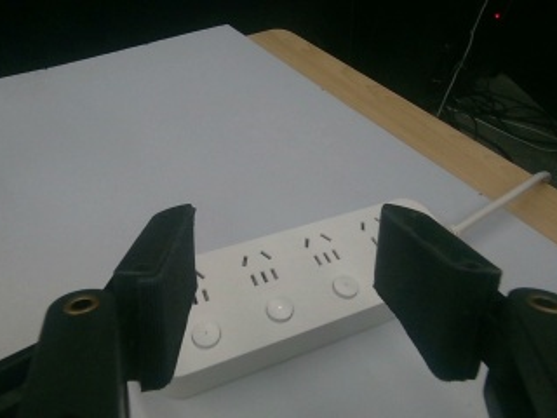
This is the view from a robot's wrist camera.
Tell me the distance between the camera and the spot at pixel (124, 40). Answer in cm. 51.0 cm
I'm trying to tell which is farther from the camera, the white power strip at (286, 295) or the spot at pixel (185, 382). The white power strip at (286, 295)
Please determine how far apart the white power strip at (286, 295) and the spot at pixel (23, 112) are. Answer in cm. 32.5 cm
